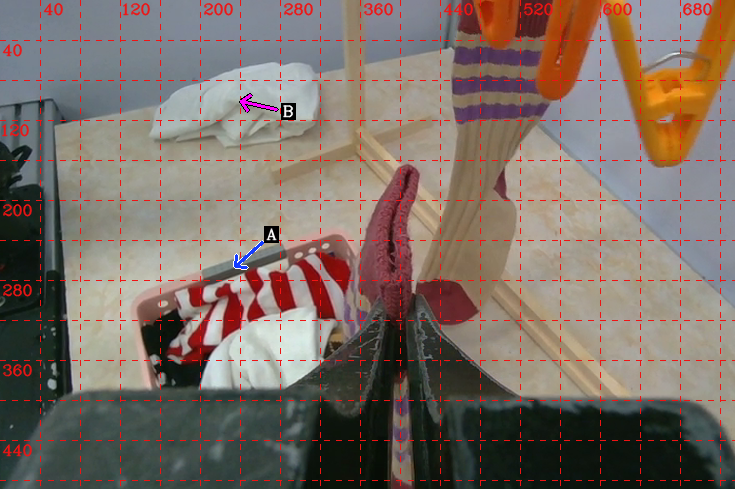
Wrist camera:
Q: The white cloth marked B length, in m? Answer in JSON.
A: {"answer_m": 0.249}
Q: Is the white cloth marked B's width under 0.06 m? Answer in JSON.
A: {"answer": false}
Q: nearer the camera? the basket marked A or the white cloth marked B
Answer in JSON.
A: {"answer": "basket"}
